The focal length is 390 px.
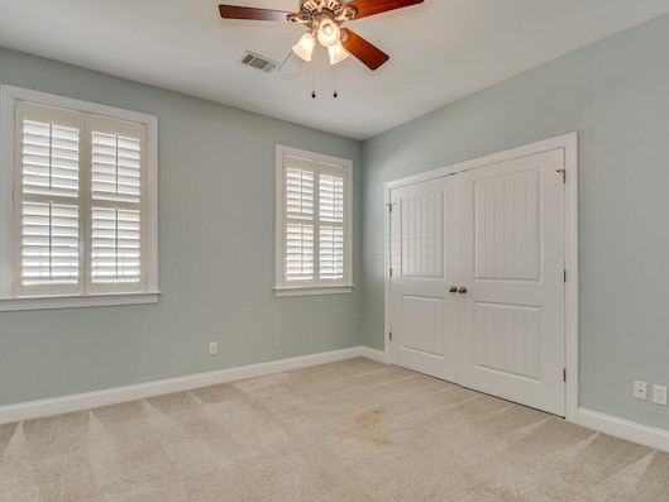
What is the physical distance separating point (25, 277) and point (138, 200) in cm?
100

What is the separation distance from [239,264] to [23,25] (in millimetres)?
2429

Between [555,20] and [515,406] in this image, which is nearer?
[555,20]

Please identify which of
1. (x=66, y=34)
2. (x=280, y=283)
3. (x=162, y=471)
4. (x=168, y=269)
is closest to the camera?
(x=162, y=471)

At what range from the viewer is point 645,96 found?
2.51m

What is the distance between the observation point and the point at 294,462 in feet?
7.60

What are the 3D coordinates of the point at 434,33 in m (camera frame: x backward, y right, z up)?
(-2.65, 0.70, 1.51)

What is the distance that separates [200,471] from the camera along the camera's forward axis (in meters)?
2.23

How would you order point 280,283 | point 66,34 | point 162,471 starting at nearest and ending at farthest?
point 162,471
point 66,34
point 280,283

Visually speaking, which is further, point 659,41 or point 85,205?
point 85,205

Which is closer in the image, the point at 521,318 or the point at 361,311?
the point at 521,318

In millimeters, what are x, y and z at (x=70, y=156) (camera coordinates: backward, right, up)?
(-3127, -2115, 761)

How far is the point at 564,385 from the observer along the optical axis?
290 centimetres

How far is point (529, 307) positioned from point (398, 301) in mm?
1533

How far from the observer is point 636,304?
255 cm

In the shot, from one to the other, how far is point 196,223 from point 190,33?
5.45 ft

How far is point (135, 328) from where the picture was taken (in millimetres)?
3410

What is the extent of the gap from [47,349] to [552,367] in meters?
3.93

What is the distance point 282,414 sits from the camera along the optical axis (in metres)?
3.05

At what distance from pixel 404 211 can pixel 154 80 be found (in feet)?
9.01

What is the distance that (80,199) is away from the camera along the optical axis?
3.16 m

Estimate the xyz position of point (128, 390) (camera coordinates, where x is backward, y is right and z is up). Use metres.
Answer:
(-3.34, -1.76, -1.19)

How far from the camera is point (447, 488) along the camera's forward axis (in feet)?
6.67
